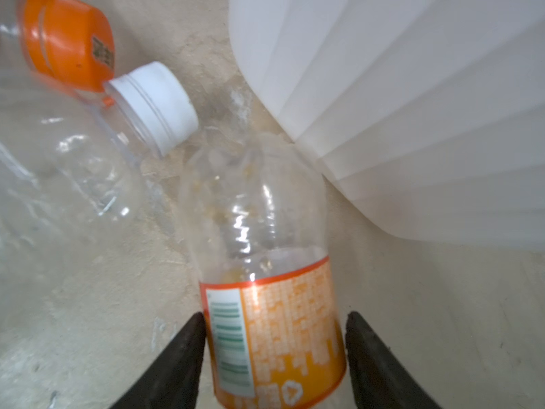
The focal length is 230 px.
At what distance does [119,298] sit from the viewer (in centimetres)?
11.2

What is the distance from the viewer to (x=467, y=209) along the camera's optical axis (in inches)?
3.45

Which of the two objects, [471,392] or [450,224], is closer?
[450,224]

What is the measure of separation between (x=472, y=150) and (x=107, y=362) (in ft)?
0.541

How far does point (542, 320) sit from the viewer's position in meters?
0.208

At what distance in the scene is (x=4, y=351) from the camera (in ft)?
0.323

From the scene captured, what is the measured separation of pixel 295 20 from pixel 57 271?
0.141 m

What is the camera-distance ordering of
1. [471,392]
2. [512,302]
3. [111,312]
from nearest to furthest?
[111,312] → [471,392] → [512,302]

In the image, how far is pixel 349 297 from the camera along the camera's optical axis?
0.492 feet

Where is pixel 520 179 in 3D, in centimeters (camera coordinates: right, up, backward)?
(7.2, 0.7, -6.5)

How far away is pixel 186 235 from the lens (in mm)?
124

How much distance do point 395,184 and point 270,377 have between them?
0.088 metres

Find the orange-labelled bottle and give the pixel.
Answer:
(264, 219)

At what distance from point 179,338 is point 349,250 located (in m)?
0.112

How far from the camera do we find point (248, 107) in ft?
0.472

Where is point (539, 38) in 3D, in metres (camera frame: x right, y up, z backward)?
(0.052, 0.030, -0.044)

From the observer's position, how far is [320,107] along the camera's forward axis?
0.102m

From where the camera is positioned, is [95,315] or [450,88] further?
[95,315]
